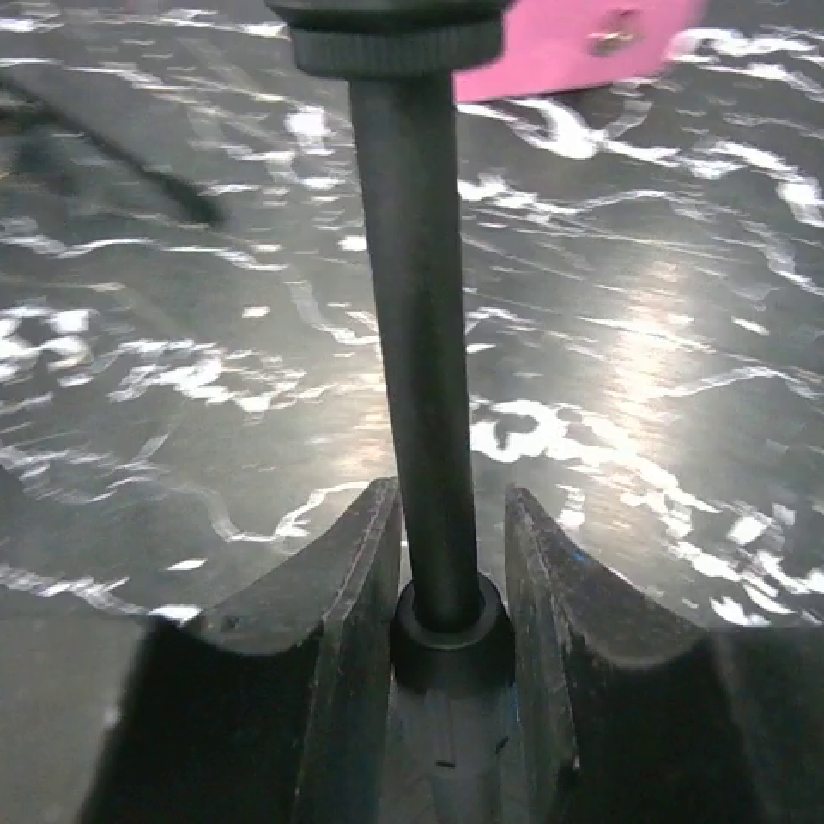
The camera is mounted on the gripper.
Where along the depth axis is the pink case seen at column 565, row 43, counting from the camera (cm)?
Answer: 25.7cm
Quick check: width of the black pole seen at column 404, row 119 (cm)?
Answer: 1.0cm
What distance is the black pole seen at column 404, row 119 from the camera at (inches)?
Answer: 2.7in
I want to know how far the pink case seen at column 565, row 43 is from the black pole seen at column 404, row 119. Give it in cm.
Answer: 22.5cm
